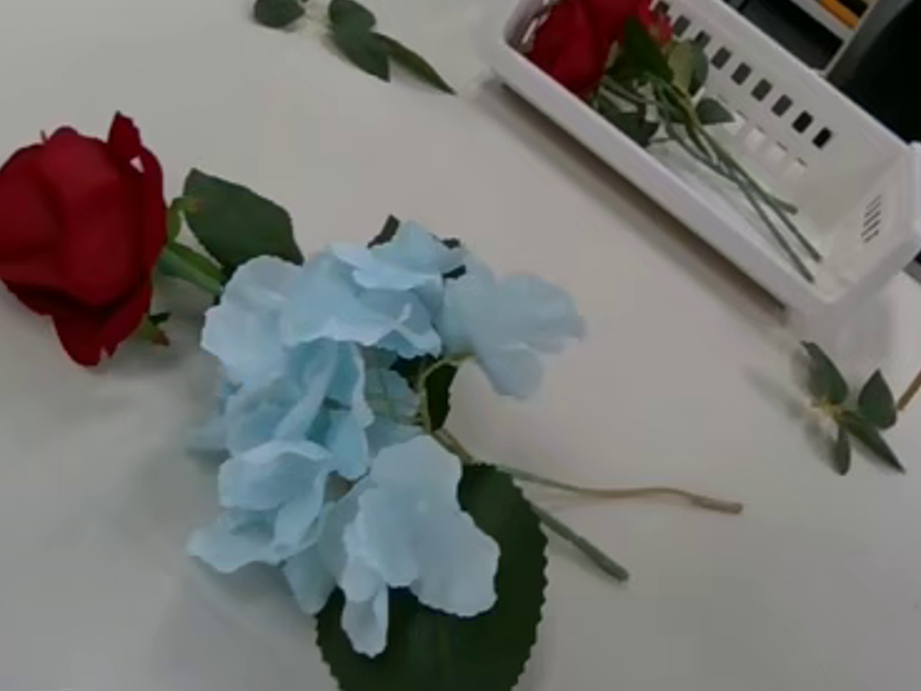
Teleop here, how wide is the red rose at x=78, y=229 so I can set the jaws?
around 7.1 centimeters
